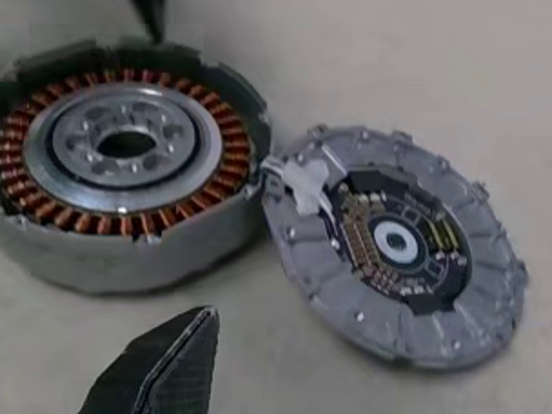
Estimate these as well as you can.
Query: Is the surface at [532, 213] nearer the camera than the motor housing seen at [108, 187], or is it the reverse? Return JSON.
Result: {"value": "motor housing seen at [108, 187]"}
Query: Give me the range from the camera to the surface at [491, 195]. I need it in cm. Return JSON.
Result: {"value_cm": 23.8}
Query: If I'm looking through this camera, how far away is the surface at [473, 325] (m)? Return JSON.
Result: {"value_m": 0.191}
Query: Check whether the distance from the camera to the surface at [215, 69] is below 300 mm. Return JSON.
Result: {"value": true}
